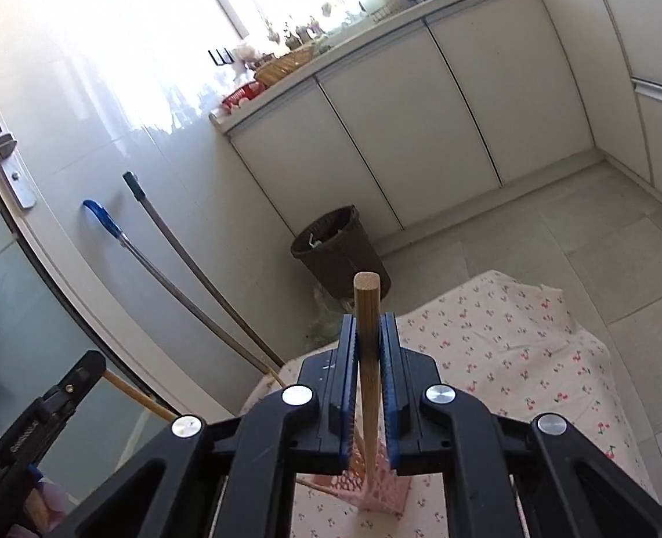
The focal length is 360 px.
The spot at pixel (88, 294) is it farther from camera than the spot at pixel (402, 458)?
yes
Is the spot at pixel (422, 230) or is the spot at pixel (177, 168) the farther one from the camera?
The spot at pixel (422, 230) is the more distant one.
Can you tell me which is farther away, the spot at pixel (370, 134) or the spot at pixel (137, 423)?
Probably the spot at pixel (370, 134).
